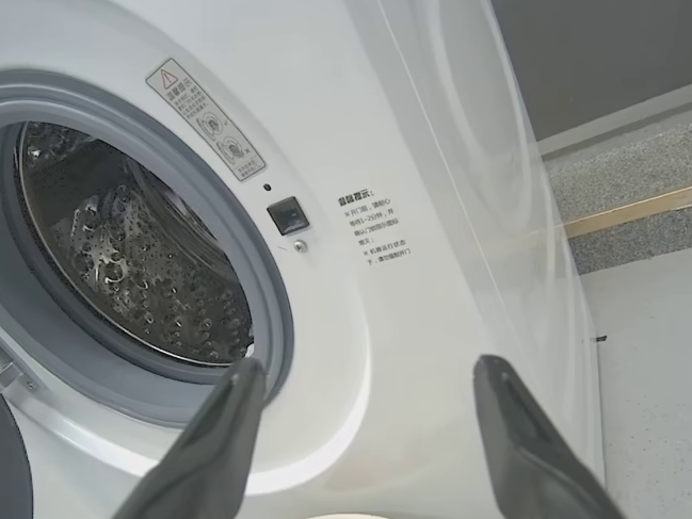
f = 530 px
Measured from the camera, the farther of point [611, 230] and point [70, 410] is point [611, 230].
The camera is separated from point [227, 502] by 8.2 centimetres.
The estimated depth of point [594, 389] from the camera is 67.4 centimetres.
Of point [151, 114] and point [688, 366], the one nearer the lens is point [151, 114].
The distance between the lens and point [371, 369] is 38.4 centimetres.
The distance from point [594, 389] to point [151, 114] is 61.7 centimetres.
